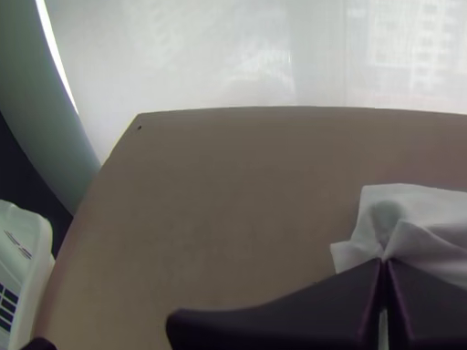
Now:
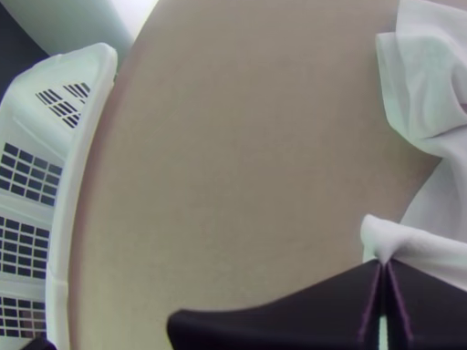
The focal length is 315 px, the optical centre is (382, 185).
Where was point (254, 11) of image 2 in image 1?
[186, 210]
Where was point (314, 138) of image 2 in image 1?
out of view
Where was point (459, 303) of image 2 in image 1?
on the gripper
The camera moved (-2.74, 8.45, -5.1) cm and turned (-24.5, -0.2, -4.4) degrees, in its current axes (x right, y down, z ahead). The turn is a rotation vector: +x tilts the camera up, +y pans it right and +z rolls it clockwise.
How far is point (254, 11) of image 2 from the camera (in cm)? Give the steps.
In image 1: (186, 210)
Lens distortion: too large to triangulate
Estimated depth ≈ 24.6 cm
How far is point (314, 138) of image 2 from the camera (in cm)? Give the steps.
In image 1: out of view, so can't triangulate
Estimated depth ≈ 21.6 cm
